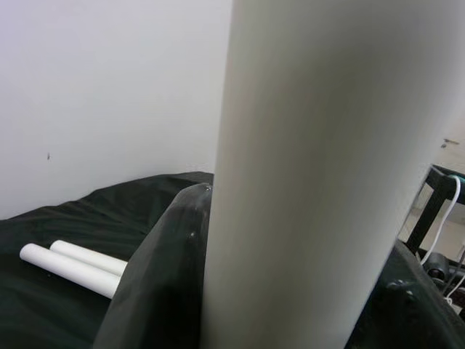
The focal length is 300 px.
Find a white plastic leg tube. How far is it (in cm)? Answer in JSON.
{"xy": [100, 281], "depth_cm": 42.8}
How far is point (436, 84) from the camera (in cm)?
5.2
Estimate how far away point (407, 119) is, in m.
0.054
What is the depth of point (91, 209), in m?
0.660
